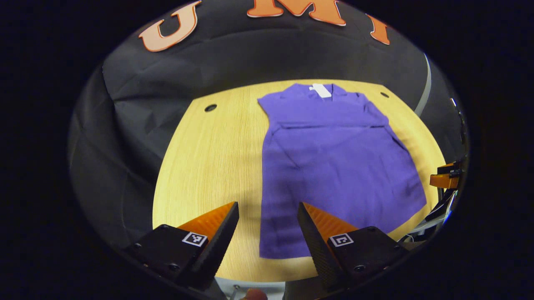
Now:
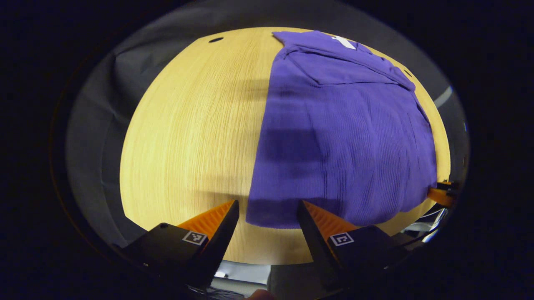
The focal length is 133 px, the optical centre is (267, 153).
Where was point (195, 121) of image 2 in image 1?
[214, 195]
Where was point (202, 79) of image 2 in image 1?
[211, 158]
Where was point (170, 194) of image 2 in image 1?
hidden
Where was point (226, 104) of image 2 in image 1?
[234, 183]
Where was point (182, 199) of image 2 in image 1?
hidden
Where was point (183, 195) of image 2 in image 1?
hidden
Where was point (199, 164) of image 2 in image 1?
hidden
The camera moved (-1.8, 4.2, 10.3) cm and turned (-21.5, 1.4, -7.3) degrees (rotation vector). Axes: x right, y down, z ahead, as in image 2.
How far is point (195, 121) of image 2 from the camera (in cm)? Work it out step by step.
Match in image 1: (214, 195)
Lens distortion: too large to triangulate
Depth by eye ≈ 17.8 cm
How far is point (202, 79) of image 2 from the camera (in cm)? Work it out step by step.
Match in image 1: (211, 158)
Lens distortion: too large to triangulate
Depth by eye ≈ 20.4 cm
